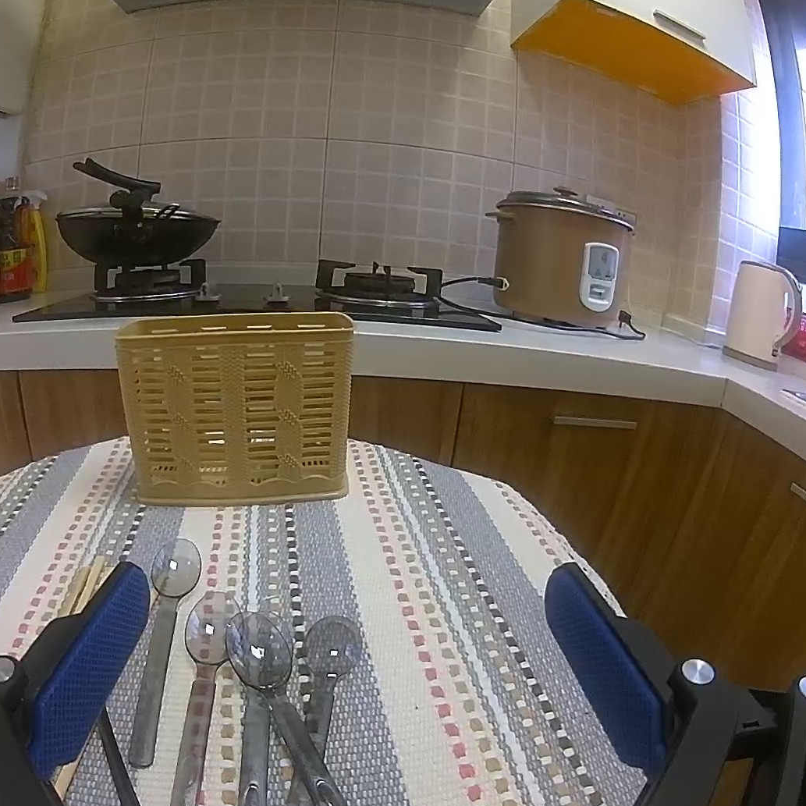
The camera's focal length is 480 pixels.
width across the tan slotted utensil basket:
17.6 centimeters
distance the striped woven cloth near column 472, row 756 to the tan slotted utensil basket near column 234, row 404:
28.1 centimeters
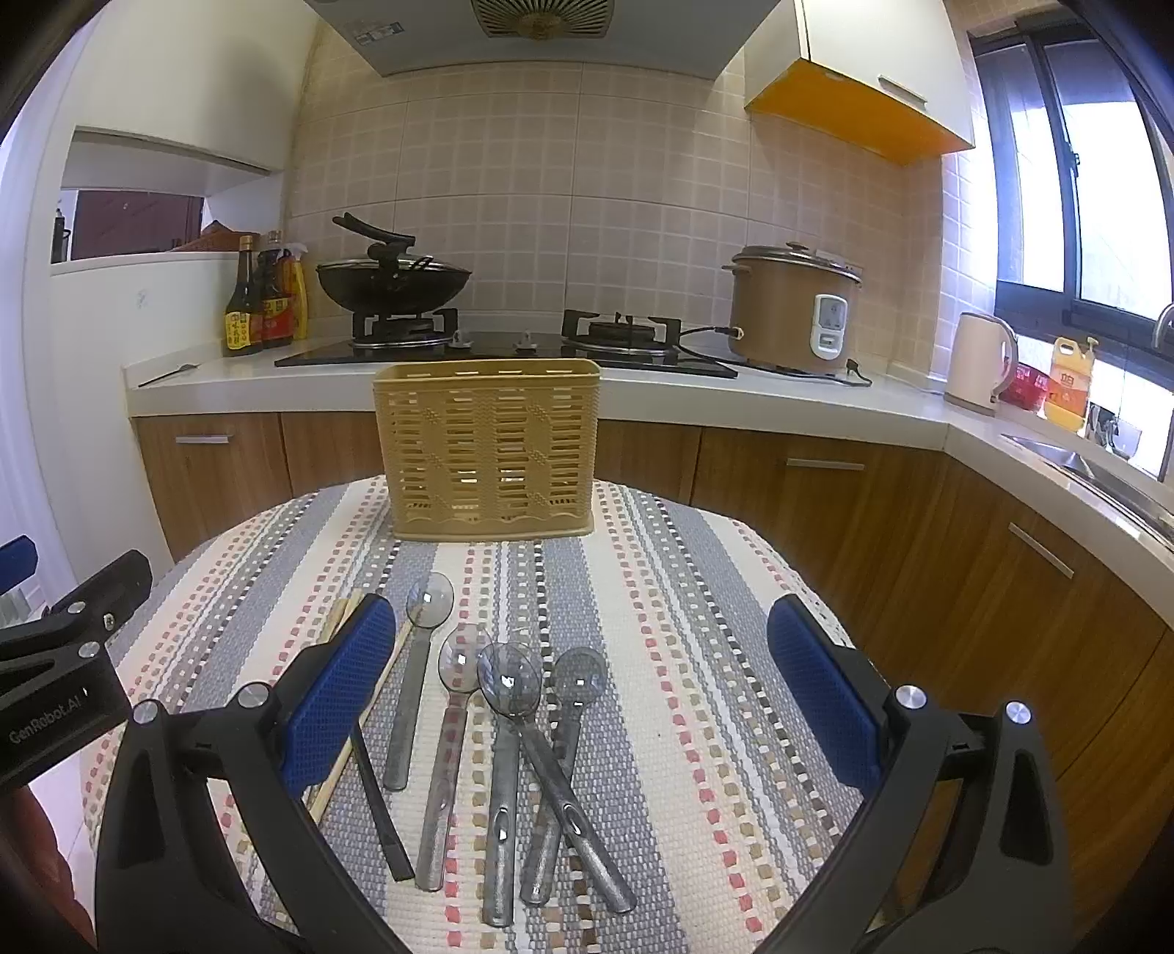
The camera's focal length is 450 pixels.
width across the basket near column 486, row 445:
17.6 centimeters
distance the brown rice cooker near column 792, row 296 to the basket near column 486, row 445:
66.7 centimeters
